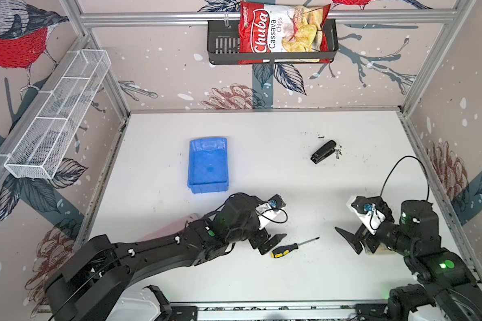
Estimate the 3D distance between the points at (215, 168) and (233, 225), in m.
0.410
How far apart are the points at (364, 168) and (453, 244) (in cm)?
33.5
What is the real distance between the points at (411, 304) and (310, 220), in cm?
34.0
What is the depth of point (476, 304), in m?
0.499
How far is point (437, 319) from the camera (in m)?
0.608
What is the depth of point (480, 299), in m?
0.506
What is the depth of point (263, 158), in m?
1.062
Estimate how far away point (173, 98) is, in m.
1.232
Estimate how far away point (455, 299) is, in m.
0.507
